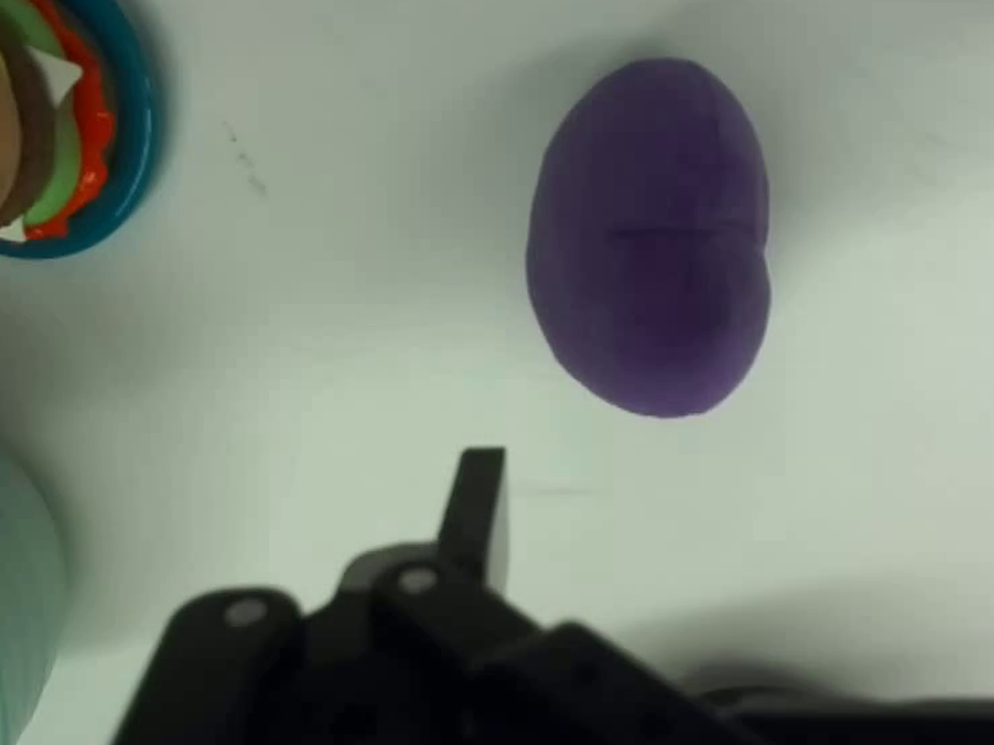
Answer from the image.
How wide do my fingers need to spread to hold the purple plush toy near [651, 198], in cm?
It's about 5.6 cm across.

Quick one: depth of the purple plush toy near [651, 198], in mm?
Roughly 219 mm.

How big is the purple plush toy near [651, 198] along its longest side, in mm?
I'd guess 85 mm.

